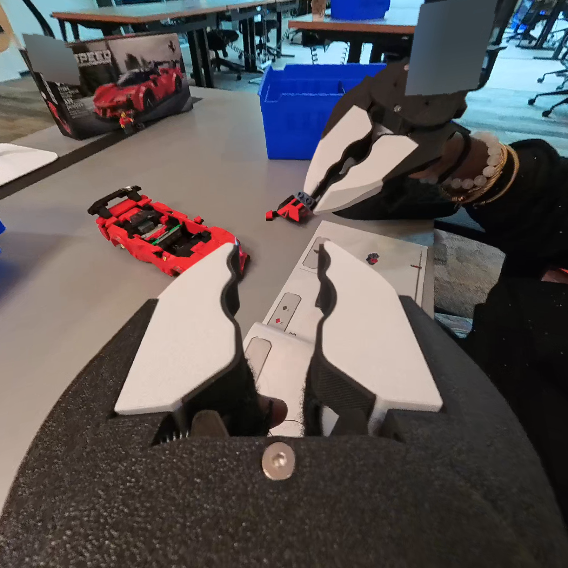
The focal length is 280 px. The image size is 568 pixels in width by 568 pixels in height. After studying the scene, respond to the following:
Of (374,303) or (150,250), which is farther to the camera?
(150,250)

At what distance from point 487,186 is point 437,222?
132 mm

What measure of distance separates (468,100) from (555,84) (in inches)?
50.77

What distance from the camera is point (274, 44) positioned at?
4410 mm

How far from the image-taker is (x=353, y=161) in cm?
24.3

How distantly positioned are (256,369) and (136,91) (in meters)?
0.630

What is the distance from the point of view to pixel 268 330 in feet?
0.733

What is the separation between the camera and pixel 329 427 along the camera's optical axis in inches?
7.39

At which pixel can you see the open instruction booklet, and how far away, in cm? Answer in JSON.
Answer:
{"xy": [394, 255], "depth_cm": 31.3}

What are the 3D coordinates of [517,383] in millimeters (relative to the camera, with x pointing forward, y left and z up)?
(244, -194, -81)

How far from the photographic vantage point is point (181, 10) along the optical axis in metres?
2.060

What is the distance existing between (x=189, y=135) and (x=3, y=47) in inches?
11.02

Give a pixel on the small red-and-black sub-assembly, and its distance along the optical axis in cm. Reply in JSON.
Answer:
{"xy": [287, 211], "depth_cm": 34.5}

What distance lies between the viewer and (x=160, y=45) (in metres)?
0.531

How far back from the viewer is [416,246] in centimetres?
32.2

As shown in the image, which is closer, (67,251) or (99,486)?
(99,486)

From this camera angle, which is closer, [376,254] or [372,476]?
[372,476]

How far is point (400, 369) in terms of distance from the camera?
0.072 metres

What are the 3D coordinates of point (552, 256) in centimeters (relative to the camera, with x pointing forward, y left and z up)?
(34.8, -32.7, 3.6)
